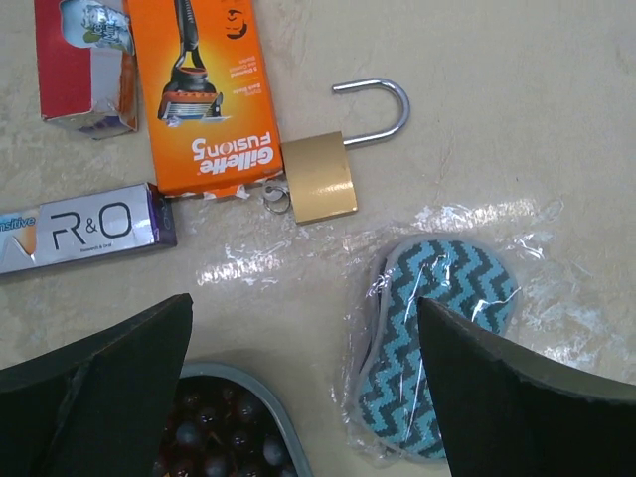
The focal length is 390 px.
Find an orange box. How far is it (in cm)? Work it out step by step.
Pixel: (215, 139)
Opposite edges: (145, 103), (268, 83)
Apparent size = √((268 − 145)² + (103 − 83)²) = 125 px
Physical size ≈ 9.9 cm
Distance from the camera = focal length × physical size / apparent size = 390 × 9.9 / 125 = 30.9 cm
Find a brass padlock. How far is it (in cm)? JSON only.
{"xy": [316, 163], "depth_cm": 30.5}
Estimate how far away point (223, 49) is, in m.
0.309
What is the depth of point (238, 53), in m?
0.308
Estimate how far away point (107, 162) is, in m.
0.328
